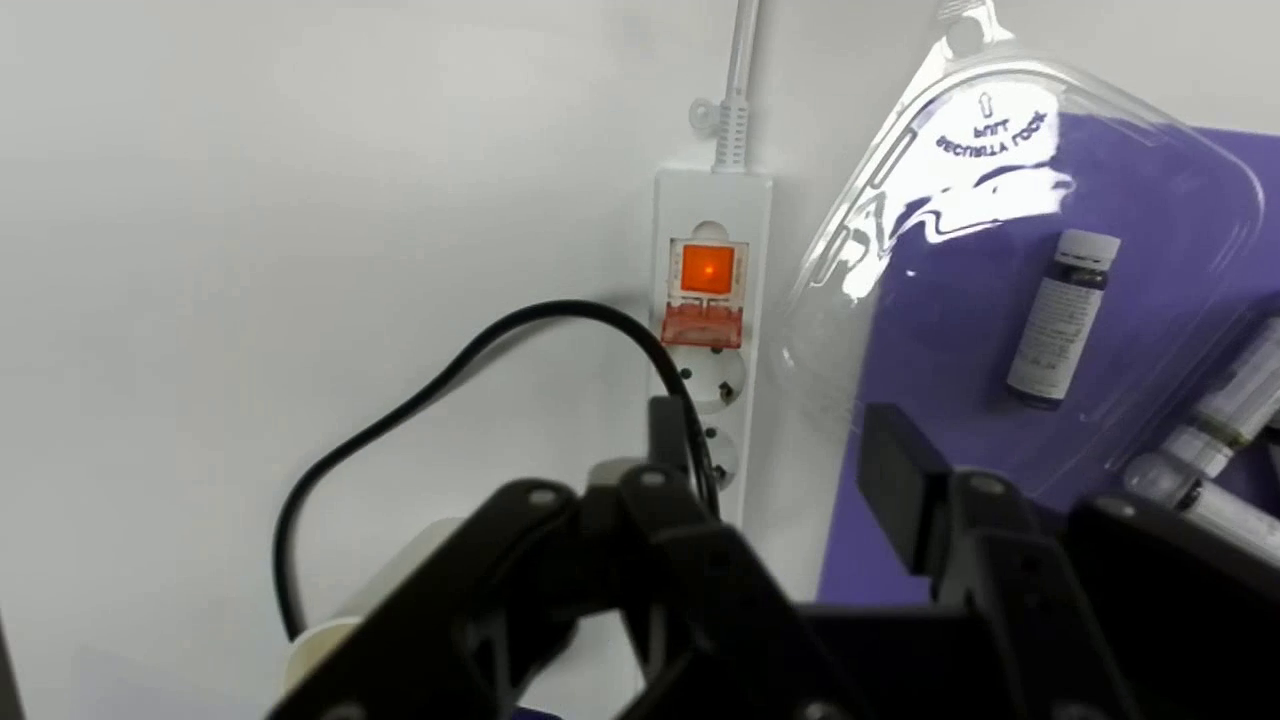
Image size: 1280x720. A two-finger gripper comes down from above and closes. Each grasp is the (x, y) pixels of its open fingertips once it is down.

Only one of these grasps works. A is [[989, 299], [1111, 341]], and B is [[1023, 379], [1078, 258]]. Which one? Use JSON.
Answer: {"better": "A", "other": "too_narrow"}

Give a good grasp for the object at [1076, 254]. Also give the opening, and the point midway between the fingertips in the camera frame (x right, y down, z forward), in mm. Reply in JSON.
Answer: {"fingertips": [[1002, 309], [1100, 327]], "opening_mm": 44, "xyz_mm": [184, -21, 334]}

